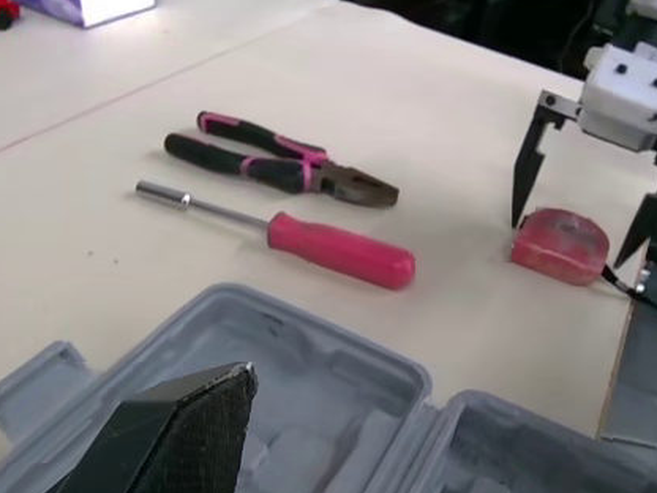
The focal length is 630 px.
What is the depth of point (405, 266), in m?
0.354
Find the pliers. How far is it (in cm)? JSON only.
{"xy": [304, 166], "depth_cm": 40.7}
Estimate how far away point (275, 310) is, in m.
0.300
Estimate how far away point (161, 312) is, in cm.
30.9
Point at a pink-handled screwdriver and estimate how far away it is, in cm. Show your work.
Location: (373, 261)
Edge pixels: (139, 183), (414, 275)
Apparent size = sqrt((414 - 139)^2 + (275 - 183)^2) = 290 px
Physical size: about 17.8 cm
Distance = focal length * physical size / apparent size = 630 * 17.8 / 290 = 38.7 cm
